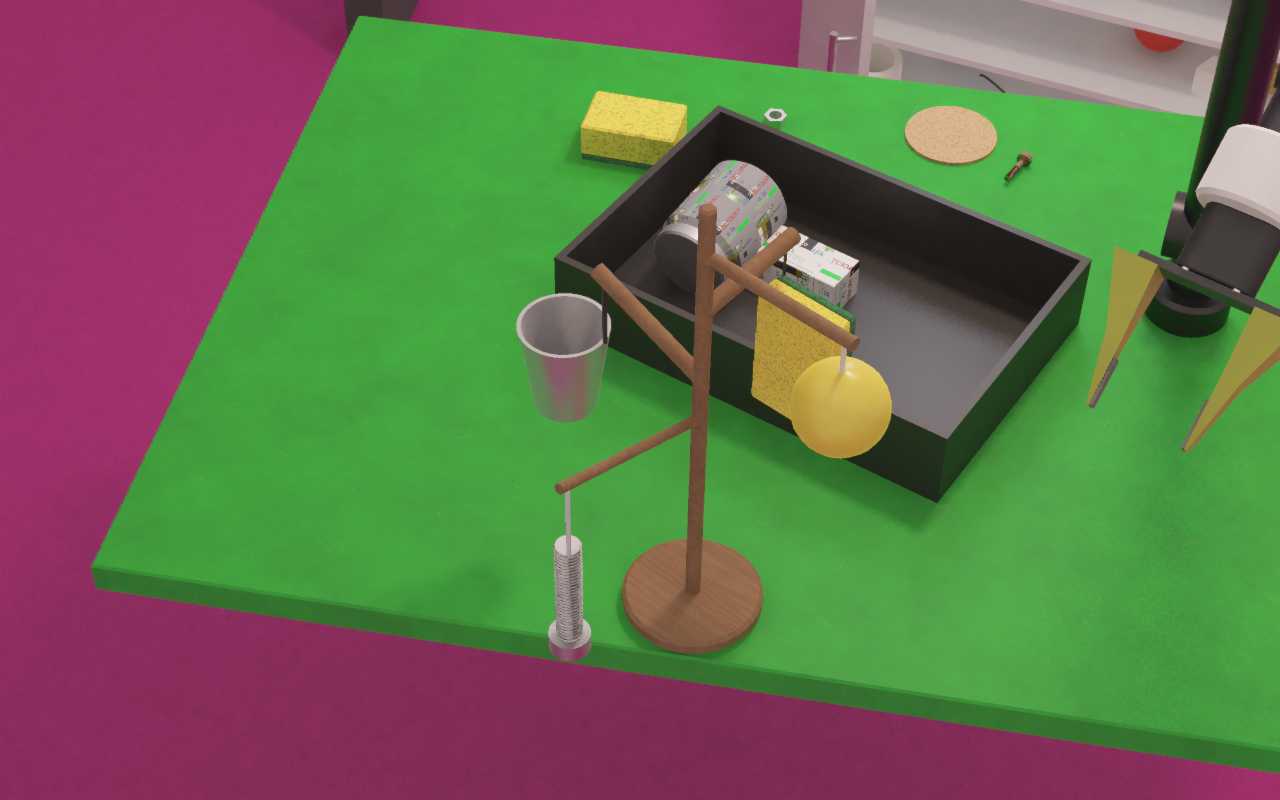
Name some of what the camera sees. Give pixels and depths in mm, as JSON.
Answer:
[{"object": "jar", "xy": [738, 221], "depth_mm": 1885}, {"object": "ball", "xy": [840, 407], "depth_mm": 1386}]

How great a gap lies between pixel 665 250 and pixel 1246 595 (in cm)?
57.3

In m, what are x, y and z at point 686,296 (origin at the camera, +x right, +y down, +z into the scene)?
(0.041, -0.092, 1.925)

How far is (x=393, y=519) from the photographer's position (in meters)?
1.74

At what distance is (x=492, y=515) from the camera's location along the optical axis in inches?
68.60

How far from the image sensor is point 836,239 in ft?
6.50

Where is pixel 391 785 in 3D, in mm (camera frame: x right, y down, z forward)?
(-279, 433, 2434)

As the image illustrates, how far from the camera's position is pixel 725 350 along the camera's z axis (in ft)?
5.89

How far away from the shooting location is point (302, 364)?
1.86 metres

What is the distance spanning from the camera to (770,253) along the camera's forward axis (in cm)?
149.1

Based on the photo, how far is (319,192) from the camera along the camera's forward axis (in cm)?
202.8

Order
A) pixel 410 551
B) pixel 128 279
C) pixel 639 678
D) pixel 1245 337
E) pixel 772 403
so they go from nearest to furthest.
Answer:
pixel 1245 337, pixel 772 403, pixel 410 551, pixel 639 678, pixel 128 279

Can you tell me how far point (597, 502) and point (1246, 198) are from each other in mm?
632

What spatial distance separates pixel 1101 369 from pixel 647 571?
46.5 cm

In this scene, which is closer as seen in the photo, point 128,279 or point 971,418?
point 971,418

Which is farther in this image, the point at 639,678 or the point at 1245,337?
the point at 639,678

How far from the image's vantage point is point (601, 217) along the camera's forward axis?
6.200 ft

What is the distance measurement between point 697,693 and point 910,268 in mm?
757
